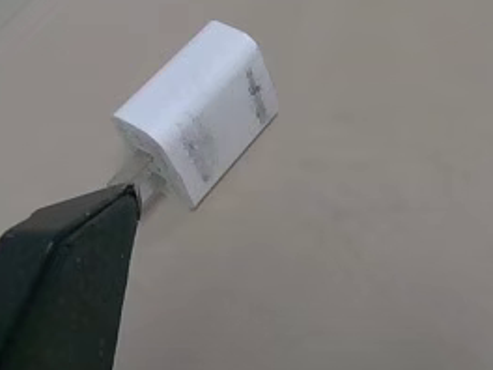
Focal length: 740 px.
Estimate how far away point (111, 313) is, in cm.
9.1
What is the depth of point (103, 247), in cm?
8.8
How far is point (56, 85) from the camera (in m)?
0.27
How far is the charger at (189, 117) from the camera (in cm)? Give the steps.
True span ≈ 3.6 cm
Edges: (151, 79), (233, 161)
Span in pixels = √((233 - 151)² + (161 - 79)²) = 116 px
Distance from the camera = focal length · true span / span in pixels = 740 · 3.6 / 116 = 23.0 cm
